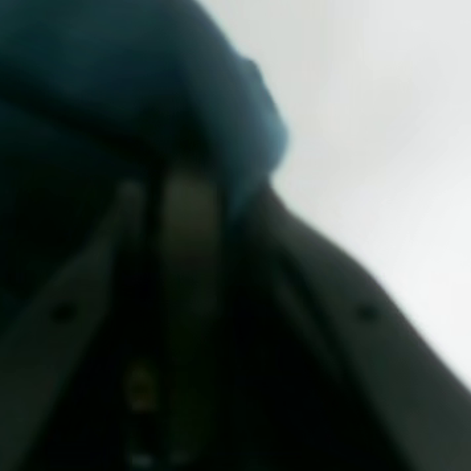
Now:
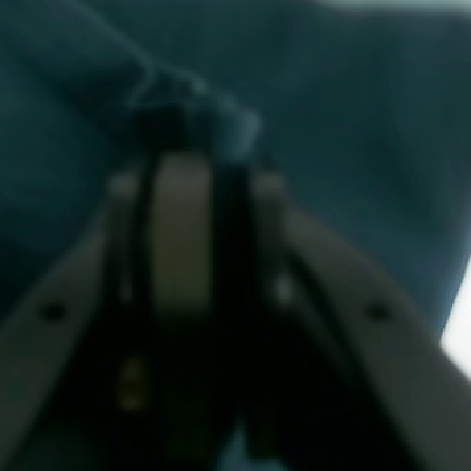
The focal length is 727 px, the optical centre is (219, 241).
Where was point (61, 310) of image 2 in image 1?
on the gripper
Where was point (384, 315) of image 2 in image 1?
on the gripper
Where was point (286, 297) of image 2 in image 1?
on the gripper
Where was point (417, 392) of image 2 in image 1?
on the gripper
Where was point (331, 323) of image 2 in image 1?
on the gripper
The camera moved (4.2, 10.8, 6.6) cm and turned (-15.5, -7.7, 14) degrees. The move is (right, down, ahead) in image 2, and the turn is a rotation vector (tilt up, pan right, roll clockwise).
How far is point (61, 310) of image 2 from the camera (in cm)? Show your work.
Match in image 1: it moves with the camera, so can't triangulate
Depth by eye ≈ 8.7 cm
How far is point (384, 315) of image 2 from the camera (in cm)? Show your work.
Match in image 1: it moves with the camera, so can't triangulate
Depth by eye ≈ 8.4 cm
